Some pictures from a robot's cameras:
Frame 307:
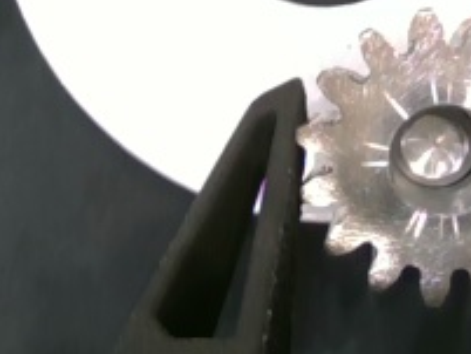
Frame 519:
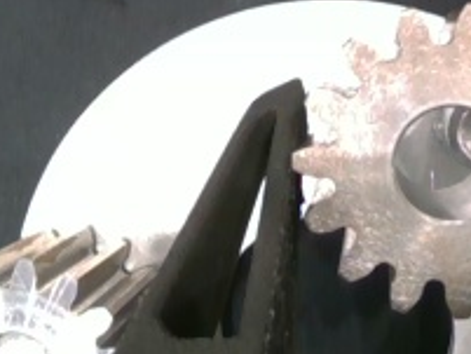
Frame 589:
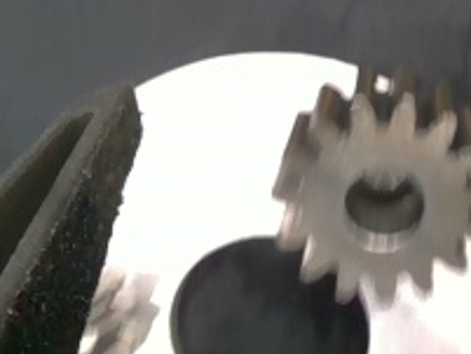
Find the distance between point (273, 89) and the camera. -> 7.5 in.
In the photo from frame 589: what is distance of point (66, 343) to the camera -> 4.0 in.
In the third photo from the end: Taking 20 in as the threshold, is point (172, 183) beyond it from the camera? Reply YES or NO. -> NO.
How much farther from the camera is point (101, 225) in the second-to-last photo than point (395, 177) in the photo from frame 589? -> 1.0 in.
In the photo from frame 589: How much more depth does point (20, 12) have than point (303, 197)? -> 2.4 in.
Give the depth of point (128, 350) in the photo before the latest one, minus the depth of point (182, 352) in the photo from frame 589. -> -5.0 in.
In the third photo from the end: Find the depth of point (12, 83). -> 7.0 in.
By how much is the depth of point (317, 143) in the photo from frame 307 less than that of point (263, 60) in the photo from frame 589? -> 3.3 in.
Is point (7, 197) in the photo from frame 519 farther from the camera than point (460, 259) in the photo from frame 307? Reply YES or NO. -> YES.
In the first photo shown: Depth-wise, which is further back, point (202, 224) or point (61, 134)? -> Point (61, 134).
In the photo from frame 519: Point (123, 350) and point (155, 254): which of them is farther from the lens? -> Point (155, 254).
